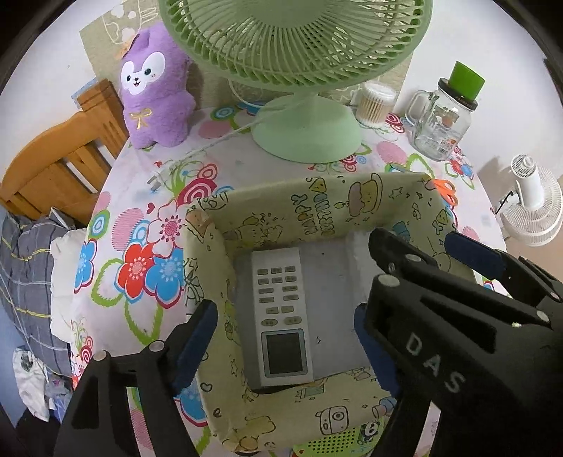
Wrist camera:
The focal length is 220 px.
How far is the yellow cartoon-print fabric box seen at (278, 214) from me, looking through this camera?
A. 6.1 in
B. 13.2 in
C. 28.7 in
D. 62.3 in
A
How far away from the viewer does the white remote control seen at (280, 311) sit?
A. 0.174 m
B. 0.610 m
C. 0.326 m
A
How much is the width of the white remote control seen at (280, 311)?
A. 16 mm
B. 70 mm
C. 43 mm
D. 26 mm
C
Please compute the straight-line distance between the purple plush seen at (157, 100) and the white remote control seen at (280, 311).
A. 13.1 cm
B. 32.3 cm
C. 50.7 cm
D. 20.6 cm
B
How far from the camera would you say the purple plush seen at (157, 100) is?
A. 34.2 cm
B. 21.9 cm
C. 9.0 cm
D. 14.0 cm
B
